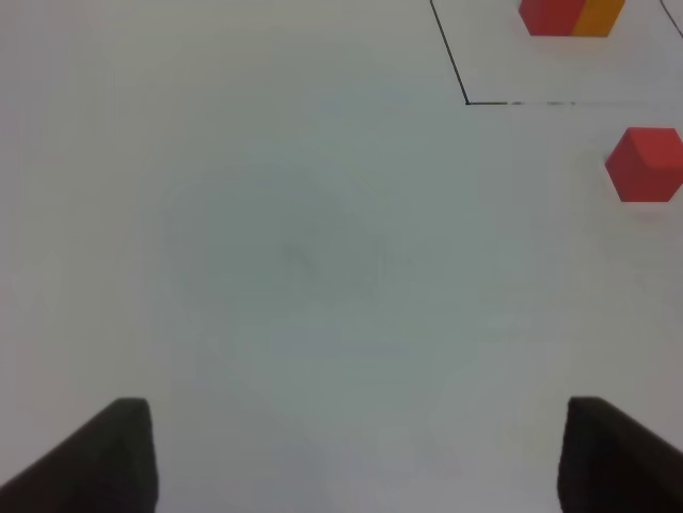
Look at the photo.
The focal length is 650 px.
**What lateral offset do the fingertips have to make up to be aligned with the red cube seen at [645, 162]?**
Probably 0.210m right.

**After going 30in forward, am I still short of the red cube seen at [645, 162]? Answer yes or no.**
No.

